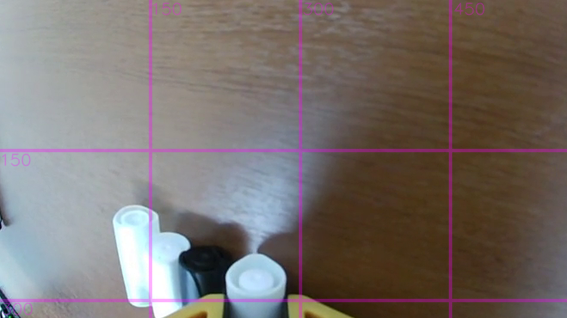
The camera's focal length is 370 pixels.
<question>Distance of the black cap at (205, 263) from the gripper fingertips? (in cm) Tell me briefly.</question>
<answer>2 centimetres away.</answer>
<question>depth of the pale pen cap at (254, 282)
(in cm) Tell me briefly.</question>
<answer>Estimated at 8 centimetres.</answer>
